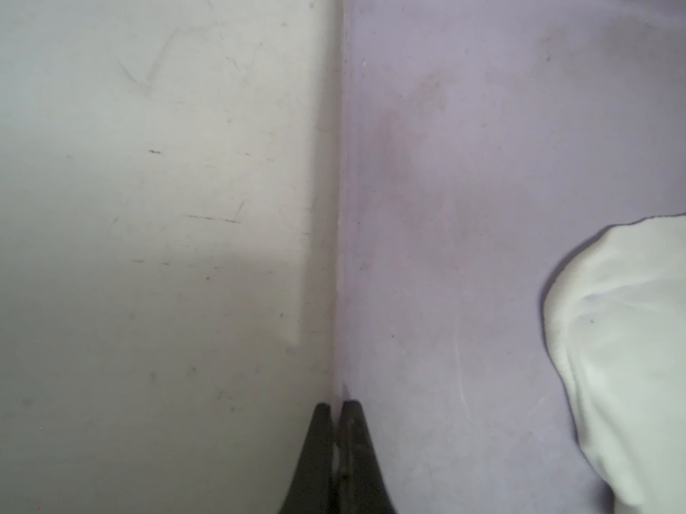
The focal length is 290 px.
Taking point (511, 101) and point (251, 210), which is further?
point (511, 101)

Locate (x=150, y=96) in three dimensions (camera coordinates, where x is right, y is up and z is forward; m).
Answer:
(-0.063, 0.049, 0.090)

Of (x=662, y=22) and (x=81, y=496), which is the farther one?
(x=662, y=22)

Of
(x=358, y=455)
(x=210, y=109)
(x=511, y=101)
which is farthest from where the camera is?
(x=511, y=101)

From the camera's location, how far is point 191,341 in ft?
0.298

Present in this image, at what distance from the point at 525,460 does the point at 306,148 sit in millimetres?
131

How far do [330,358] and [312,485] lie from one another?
0.129ft

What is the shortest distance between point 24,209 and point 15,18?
0.056m

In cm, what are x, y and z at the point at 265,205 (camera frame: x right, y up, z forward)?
(-2.7, 1.6, 9.6)

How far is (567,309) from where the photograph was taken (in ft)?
0.373

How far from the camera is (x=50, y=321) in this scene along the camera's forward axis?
3.24 inches

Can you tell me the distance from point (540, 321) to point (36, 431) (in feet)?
0.554

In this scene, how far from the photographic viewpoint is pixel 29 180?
82mm

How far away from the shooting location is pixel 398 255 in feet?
0.341

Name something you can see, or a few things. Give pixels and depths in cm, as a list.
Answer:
- dough (655, 348): 12.1 cm

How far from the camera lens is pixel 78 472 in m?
0.083

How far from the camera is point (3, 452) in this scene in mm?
79

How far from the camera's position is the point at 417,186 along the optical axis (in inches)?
4.20
